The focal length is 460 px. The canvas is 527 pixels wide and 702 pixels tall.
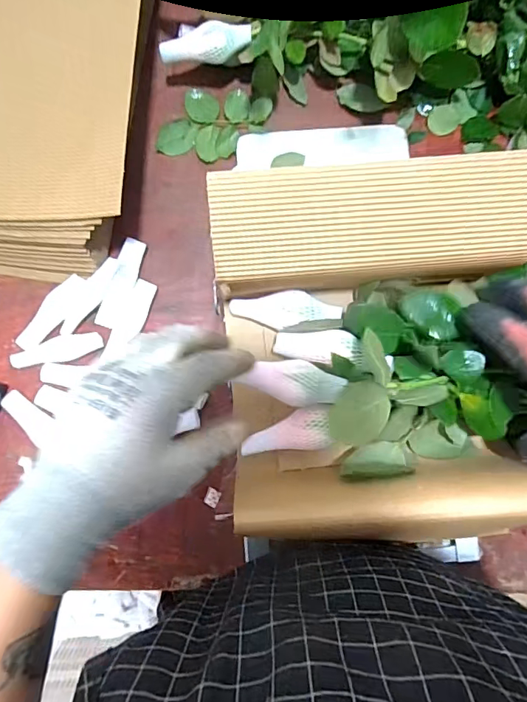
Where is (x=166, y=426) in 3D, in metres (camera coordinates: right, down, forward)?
(-0.051, 0.039, 0.241)

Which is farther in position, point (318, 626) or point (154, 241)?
point (154, 241)

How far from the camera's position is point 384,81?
43.0 centimetres

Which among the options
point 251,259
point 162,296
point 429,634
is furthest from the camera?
point 162,296

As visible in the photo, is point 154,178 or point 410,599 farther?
point 154,178

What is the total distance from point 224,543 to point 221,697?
260mm

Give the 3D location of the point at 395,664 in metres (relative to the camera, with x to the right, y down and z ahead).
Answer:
(0.054, 0.129, 0.189)

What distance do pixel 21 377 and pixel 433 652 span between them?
41.5cm

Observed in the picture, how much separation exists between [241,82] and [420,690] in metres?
0.53

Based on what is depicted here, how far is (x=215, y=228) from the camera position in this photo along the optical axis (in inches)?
11.11

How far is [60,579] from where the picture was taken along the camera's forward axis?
22.1 centimetres

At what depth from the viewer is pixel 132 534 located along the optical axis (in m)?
0.45

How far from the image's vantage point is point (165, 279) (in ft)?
1.55

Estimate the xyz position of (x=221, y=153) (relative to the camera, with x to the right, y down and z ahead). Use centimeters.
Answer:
(-4.3, -20.6, 48.1)

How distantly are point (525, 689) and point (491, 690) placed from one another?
0.02 meters

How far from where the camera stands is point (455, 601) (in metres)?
0.26

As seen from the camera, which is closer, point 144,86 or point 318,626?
point 318,626

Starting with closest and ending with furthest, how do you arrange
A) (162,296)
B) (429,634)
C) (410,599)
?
1. (429,634)
2. (410,599)
3. (162,296)

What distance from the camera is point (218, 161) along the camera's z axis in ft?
1.58

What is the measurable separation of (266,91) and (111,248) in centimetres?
22.5

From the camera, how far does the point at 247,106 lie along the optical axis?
48.3 centimetres

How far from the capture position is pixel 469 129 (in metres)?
0.49

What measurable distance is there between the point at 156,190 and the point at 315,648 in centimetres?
43.0
